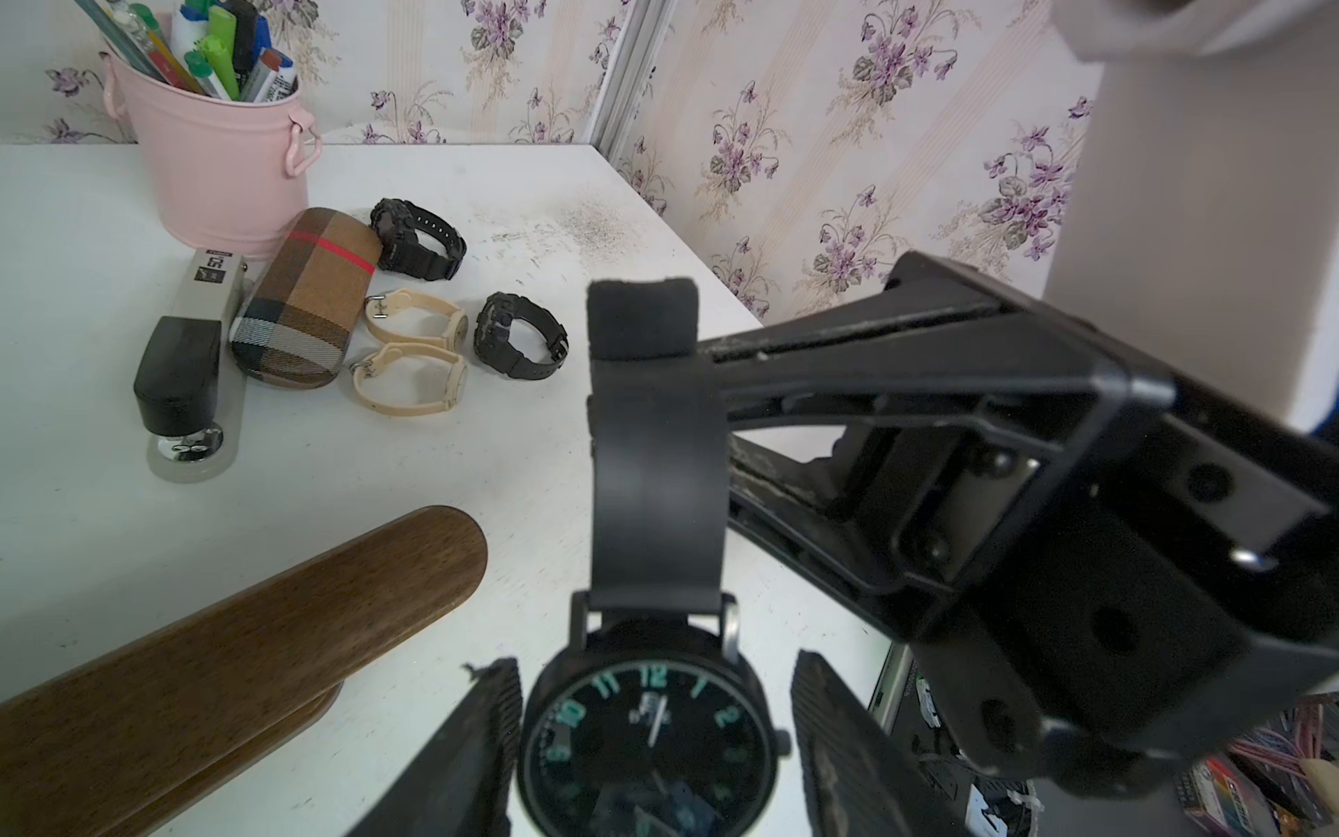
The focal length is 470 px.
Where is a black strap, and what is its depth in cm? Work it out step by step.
Pixel: (657, 457)
Opposite edges: (657, 283), (659, 614)
Size in the image = √((659 − 657)² + (614 − 283)²) = 331 px
Actual size ≈ 5.0 cm
Depth = focal length × actual size / size in the image = 470 × 5.0 / 331 = 7.1 cm
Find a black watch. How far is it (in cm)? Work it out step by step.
Pixel: (504, 306)
Opposite edges: (478, 315), (563, 362)
Size in the image = √((563 − 478)² + (362 − 315)²) = 97 px
Actual size ≈ 8.4 cm
Depth = focal length × actual size / size in the image = 470 × 8.4 / 97 = 40.7 cm
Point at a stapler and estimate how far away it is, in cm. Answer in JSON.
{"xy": [188, 379], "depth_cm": 24.3}
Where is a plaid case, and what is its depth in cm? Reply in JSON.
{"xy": [295, 321], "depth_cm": 31.3}
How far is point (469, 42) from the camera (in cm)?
54.6
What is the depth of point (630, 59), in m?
0.70
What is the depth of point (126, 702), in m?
0.15
